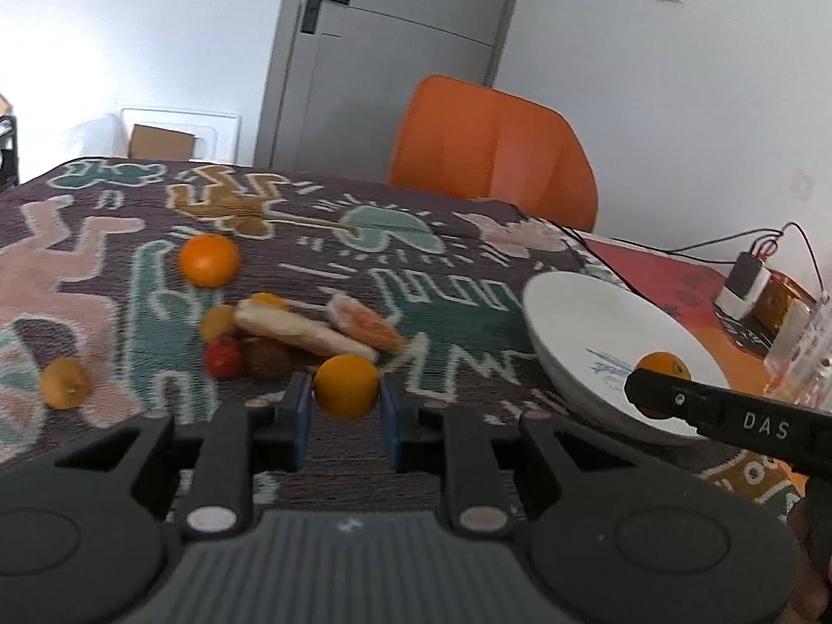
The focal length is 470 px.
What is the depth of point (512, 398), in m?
0.282
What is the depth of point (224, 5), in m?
1.405
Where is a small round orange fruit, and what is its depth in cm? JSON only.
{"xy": [345, 381], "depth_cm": 13.4}
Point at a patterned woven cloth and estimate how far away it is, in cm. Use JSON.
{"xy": [68, 266], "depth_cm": 30.0}
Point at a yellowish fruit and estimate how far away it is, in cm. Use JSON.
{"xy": [65, 381], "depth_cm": 19.4}
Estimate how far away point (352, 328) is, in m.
0.286
